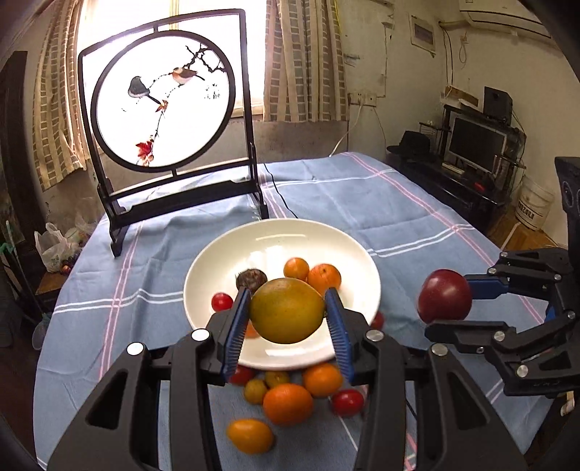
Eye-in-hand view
Using the wrist camera's axes, express the position of the yellow fruit located at (286, 309) relative to the white plate located at (264, 244) as left/right, up/down and forward/back distances.
(A) left 1.4 inches; up 1.0 inches; back 10.3 inches (B) right 1.4 inches; up 1.0 inches; back 10.3 inches (C) left 1.4 inches; down 1.0 inches; back 10.3 inches (D) right 1.4 inches; down 1.0 inches; back 10.3 inches

(D) right 1.4 inches; down 1.0 inches; back 10.3 inches

Judging by the image, which way, down or up, should the yellow fruit located at (286, 309) go to reach the small red fruit located at (347, 403)?
(A) up (B) down

(B) down

Is the yellow fruit located at (286, 309) less than 1.9 inches wide from edge to edge?
(A) Yes (B) No

(A) Yes

With the camera as the reference point, is the small red fruit located at (347, 403) closer or farther than the yellow fruit located at (286, 309)?
(A) farther (B) closer

(A) farther

